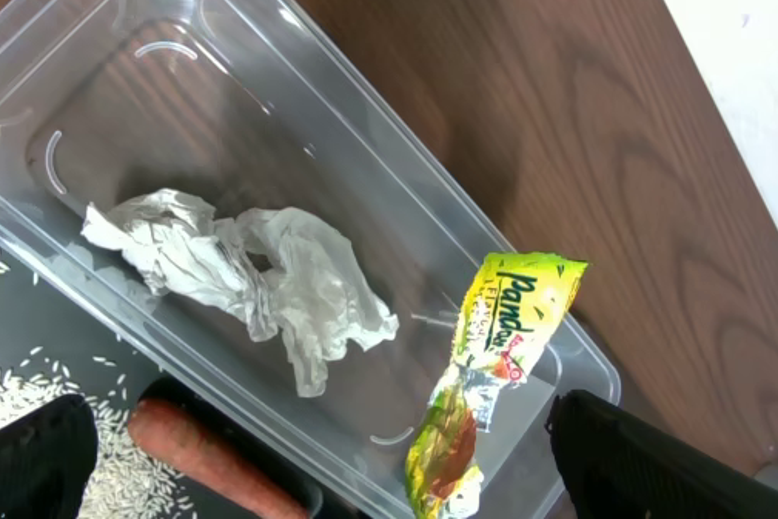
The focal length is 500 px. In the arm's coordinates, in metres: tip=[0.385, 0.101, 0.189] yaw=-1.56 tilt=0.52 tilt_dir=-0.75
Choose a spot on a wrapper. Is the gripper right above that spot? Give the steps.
Wrapper: pixel (526, 282)
Where the gripper would land: (197, 282)
Error right in the picture ≈ 0.138 m
Error up in the picture ≈ 0.005 m
Picture right, in the arm's axes = (cos(yaw), sin(yaw)) = (cos(-1.56), sin(-1.56)) = (0.011, -1.000)
Picture up, in the arm's axes = (-sin(yaw), cos(yaw)) = (1.000, 0.011)
Move = error right × picture right + error up × picture up = 0.138 × (0.011, -1.000) + 0.005 × (1.000, 0.011) = (0.007, -0.138) m
Goal = tip + move = (0.385, 0.101) + (0.007, -0.138) = (0.392, -0.037) m
Distance to move = √(0.007² + (-0.138)²) = 0.138 m
Lined up (within 0.02 m)? 0.138 ≥ 0.02, so no
